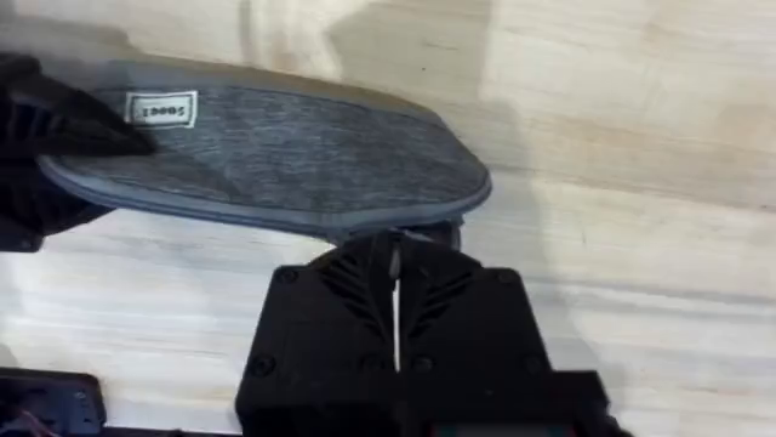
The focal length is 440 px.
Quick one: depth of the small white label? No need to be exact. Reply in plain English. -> Looks like 9 inches.
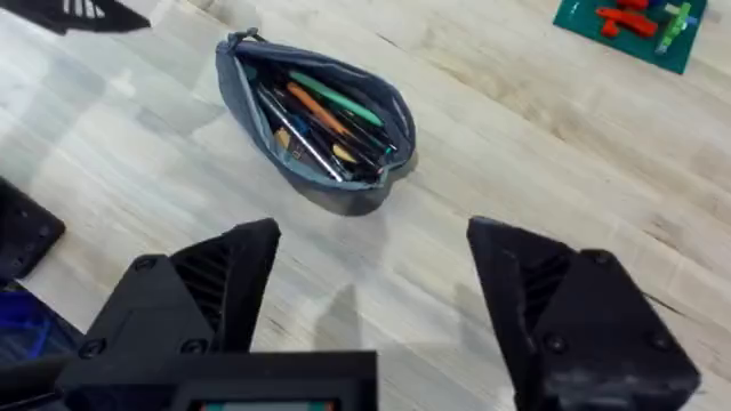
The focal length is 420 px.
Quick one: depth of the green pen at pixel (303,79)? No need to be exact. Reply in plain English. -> Looks like 17 inches.
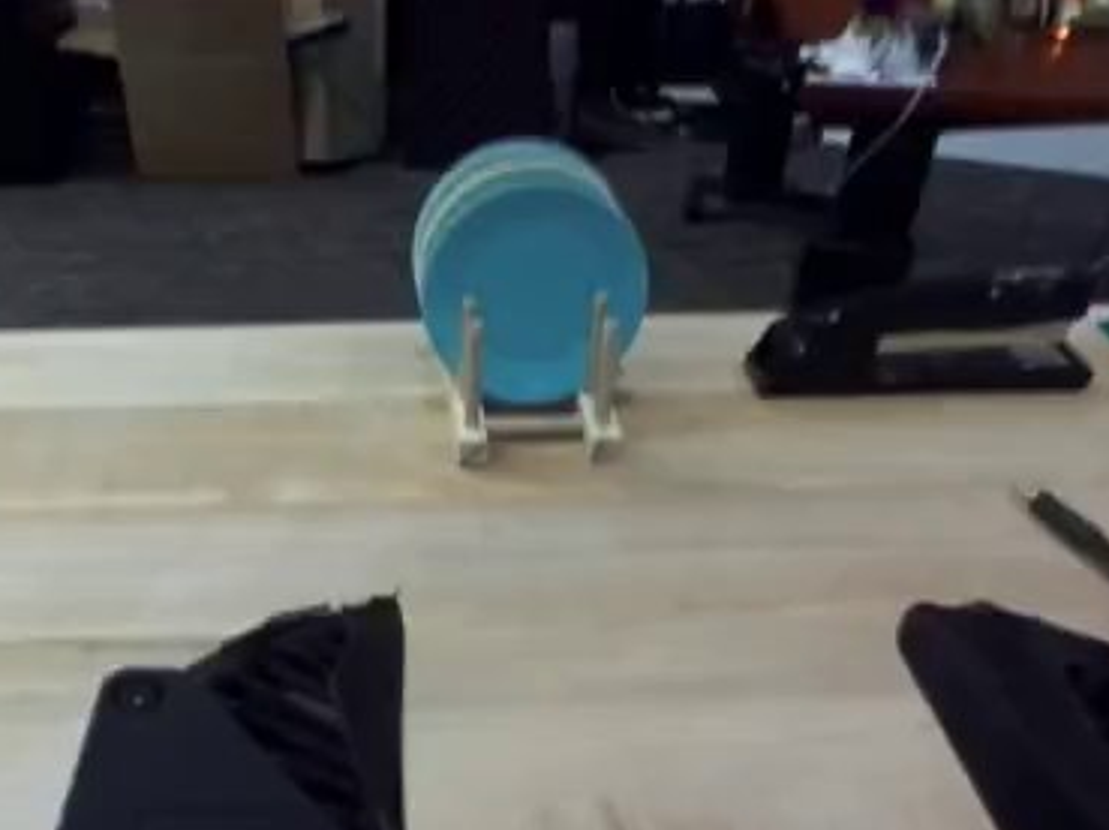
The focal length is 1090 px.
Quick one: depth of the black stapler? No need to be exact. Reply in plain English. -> Looks like 23 inches.
